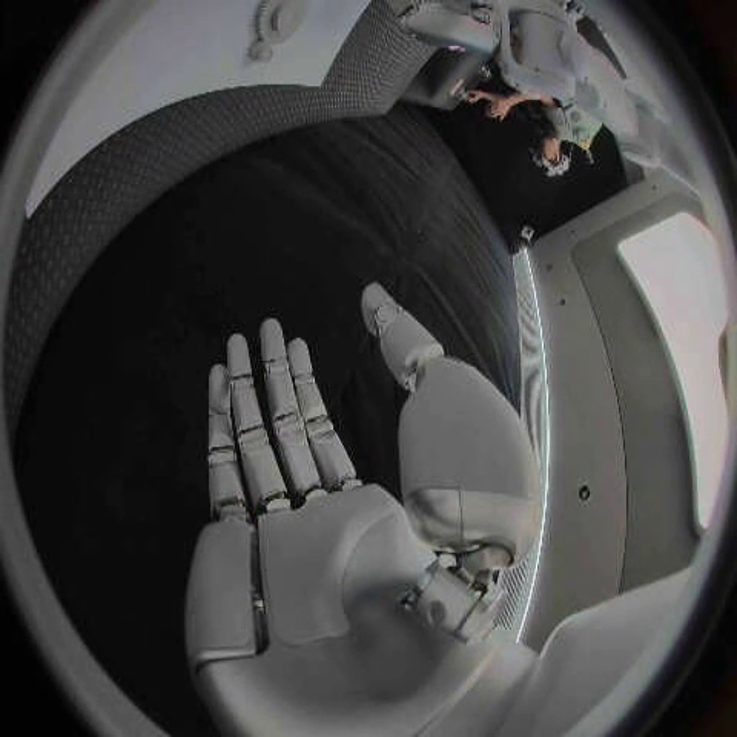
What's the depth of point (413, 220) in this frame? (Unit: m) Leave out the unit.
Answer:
0.900
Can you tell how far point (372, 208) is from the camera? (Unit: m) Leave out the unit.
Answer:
0.743
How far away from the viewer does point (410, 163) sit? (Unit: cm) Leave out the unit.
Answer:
110.1
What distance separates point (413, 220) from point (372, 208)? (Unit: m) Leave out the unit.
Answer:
0.270
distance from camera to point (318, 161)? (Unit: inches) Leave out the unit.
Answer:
25.3
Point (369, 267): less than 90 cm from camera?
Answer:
Yes.
